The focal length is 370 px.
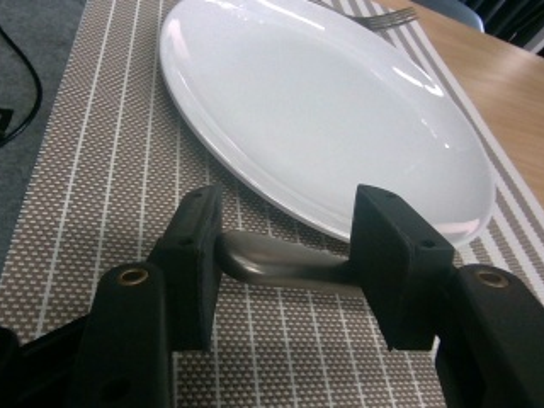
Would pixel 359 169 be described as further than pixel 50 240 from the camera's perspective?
Yes

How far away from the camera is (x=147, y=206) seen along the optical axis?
13.6cm

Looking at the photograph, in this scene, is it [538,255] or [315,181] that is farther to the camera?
[538,255]

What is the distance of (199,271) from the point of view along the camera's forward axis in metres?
0.07

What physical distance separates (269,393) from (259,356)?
1.2 cm

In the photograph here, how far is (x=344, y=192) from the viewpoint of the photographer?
7.20 inches

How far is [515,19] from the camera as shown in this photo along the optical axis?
2.08m

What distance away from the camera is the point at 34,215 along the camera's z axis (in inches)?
4.60

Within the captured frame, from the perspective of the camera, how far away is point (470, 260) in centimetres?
19.6

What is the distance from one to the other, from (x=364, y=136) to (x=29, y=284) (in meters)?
0.18

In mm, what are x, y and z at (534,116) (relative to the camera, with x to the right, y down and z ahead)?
(257, -86, 372)

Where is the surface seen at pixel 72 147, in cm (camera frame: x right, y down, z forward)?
(-7.7, -2.2, 13.8)

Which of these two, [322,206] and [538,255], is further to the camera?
[538,255]

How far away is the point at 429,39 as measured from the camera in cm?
38.4

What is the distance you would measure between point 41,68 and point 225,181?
0.99 m

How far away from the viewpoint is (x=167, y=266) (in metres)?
0.07

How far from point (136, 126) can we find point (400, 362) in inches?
5.66

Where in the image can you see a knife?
(277, 264)
